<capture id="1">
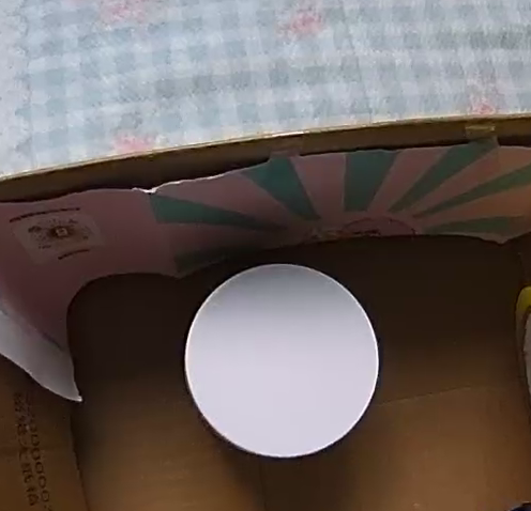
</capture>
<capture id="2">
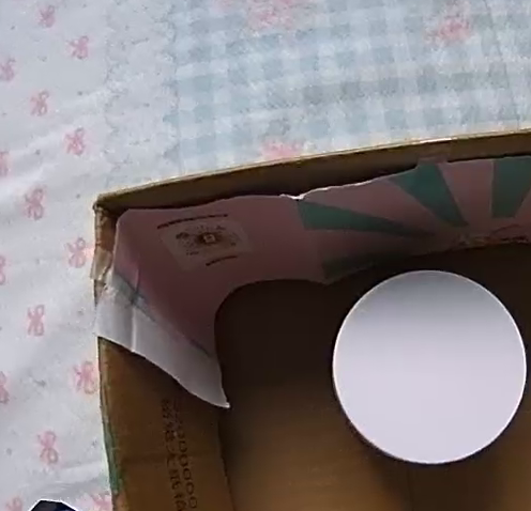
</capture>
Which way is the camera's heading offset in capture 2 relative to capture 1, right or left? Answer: Left
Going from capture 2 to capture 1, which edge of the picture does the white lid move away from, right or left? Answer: Right
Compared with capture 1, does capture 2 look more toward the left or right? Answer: Left
